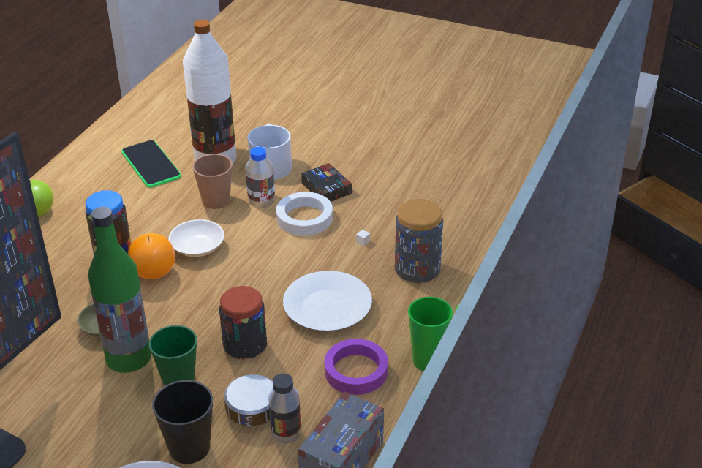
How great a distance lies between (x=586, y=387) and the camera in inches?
105.83

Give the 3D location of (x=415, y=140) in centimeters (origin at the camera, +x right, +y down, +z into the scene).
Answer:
(13.8, -20.0, 230.3)

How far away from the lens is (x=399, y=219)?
1877 mm

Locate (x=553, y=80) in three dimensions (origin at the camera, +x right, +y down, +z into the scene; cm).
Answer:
(46.7, -35.6, 249.6)

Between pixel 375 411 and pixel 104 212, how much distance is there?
50.0 cm

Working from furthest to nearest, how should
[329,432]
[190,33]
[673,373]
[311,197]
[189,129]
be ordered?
[190,33]
[673,373]
[189,129]
[311,197]
[329,432]

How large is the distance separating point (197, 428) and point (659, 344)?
1.61 metres

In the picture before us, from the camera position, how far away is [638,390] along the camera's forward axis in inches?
105.48

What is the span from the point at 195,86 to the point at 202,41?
0.09 m

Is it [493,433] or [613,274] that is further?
[613,274]

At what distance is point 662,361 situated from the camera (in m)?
2.76

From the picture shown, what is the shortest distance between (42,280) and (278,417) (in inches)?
16.70

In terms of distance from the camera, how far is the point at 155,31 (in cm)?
367.0

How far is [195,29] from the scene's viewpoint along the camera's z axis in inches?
81.06

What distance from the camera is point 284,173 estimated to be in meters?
2.19

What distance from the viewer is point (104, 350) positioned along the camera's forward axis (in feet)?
5.78

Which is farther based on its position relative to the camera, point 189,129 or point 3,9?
point 3,9

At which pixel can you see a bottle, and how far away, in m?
(208, 95), 2.111 m
